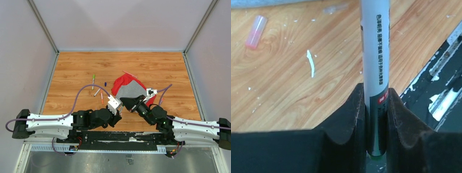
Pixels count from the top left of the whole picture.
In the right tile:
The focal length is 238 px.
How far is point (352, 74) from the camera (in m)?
0.296
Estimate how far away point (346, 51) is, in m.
0.299
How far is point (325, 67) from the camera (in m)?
0.290
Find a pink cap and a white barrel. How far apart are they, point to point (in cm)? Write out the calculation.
Pink cap: pixel (256, 31), depth ≈ 26.9 cm
White barrel: pixel (374, 34), depth ≈ 8.7 cm
Offset across the image ≈ 14.1 cm
Depth offset = 26.9 - 8.7 = 18.2 cm
Distance = sqrt(offset across the image^2 + depth offset^2) = sqrt(14.1^2 + 18.2^2) = 23.0 cm
